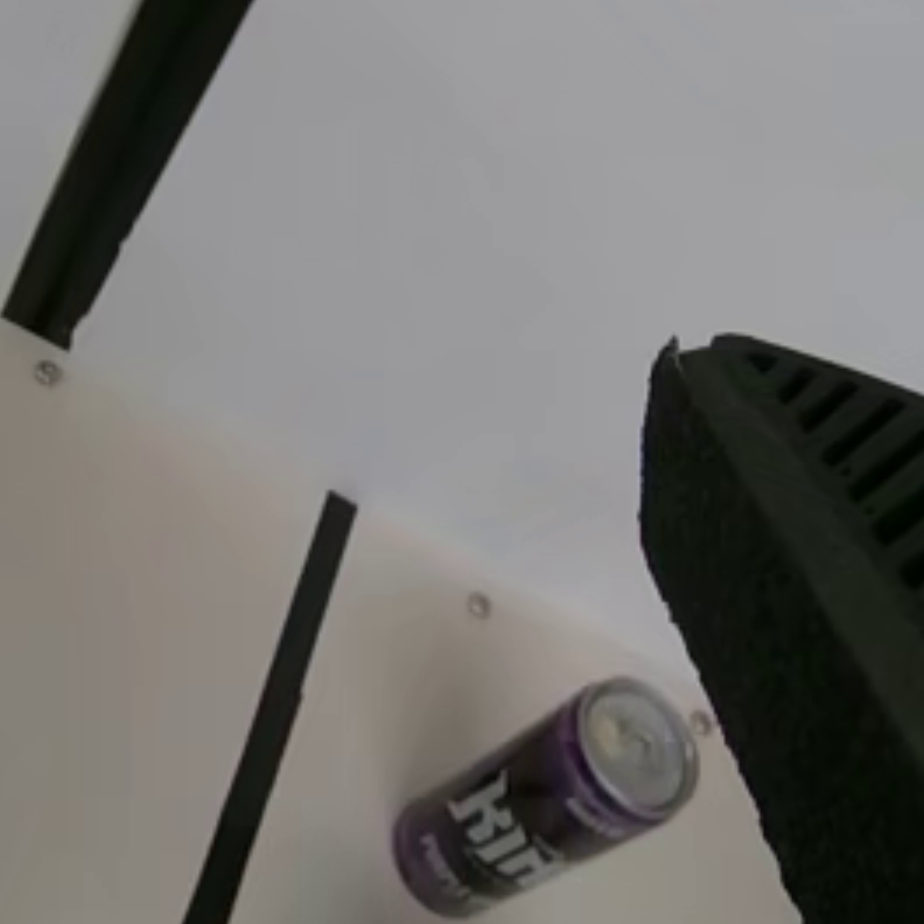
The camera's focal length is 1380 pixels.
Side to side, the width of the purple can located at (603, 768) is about 5.1cm.
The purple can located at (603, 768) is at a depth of 51.8cm.
